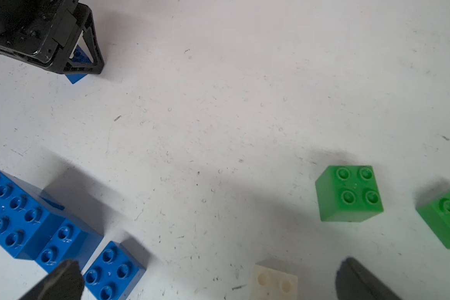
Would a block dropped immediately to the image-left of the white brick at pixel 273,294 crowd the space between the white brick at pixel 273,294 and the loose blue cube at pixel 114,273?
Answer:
Yes.
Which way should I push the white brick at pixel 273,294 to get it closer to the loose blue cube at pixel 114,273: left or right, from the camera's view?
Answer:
Left.
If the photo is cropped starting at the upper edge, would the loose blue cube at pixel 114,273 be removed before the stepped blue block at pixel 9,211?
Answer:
No.
